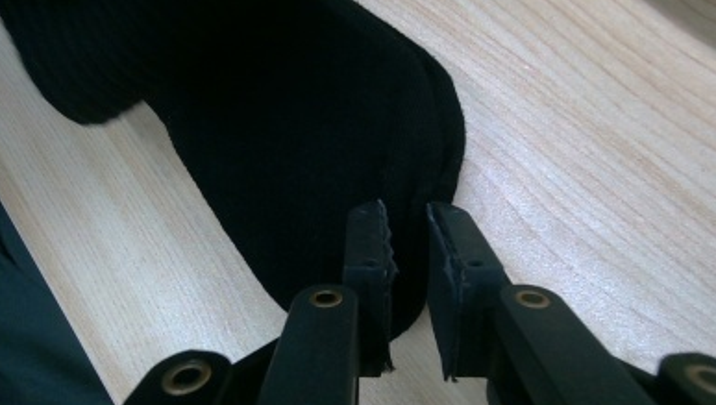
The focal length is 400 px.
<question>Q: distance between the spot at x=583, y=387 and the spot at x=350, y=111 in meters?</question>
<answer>Approx. 0.09m</answer>
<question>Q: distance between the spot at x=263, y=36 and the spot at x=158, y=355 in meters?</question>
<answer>Approx. 0.11m</answer>
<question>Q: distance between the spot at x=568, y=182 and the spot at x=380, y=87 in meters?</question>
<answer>Approx. 0.06m</answer>
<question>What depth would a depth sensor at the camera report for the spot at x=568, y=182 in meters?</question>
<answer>Approx. 0.12m</answer>
